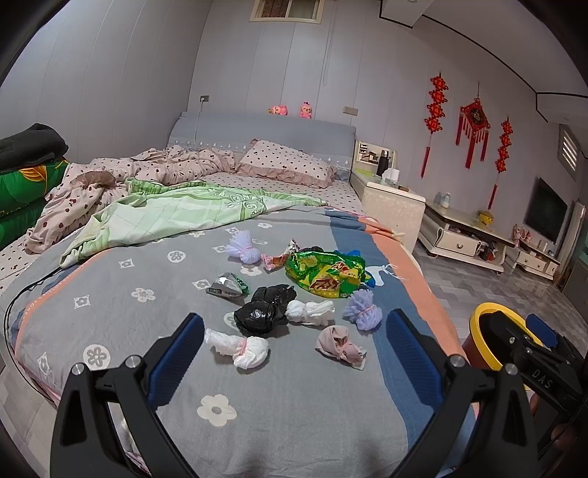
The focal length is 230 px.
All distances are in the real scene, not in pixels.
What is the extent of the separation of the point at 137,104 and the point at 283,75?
5.129 feet

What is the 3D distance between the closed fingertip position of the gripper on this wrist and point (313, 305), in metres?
0.232

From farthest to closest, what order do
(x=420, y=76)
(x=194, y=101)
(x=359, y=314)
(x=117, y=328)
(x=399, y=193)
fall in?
(x=194, y=101), (x=420, y=76), (x=399, y=193), (x=359, y=314), (x=117, y=328)

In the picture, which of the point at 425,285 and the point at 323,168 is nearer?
the point at 425,285

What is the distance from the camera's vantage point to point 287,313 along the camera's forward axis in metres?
0.355

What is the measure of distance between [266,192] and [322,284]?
1.017 metres

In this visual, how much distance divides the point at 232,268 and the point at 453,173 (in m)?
2.870

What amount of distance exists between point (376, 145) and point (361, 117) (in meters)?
0.362

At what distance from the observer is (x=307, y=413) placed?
0.214 metres

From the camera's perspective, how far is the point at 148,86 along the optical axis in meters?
1.386

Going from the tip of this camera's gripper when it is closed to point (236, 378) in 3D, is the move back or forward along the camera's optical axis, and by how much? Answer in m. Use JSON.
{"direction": "forward", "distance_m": 0.115}

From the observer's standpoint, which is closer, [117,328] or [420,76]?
[117,328]

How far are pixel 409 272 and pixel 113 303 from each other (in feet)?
2.235

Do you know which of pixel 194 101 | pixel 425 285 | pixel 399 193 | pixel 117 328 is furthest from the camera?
pixel 194 101

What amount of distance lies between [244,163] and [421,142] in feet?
6.493

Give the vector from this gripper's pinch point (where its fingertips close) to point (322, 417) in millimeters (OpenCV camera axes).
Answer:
(33, 159, 79)

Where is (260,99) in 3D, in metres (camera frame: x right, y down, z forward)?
(-0.383, -1.706, 2.114)

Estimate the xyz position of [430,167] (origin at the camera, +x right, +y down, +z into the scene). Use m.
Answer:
(1.624, -0.995, 2.193)

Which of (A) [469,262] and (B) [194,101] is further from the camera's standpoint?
(B) [194,101]

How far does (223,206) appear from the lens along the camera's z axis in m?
0.808

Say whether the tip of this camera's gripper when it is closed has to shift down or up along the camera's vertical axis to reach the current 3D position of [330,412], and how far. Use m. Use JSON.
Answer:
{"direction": "down", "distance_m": 0.157}

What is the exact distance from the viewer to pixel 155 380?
0.191 ft

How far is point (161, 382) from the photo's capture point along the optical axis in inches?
2.41

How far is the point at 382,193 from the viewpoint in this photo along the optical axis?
135.1cm

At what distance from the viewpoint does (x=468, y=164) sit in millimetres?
2064

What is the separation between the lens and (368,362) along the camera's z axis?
0.966 feet

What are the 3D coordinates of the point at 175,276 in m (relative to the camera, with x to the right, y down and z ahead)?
(-0.248, 0.053, 0.424)
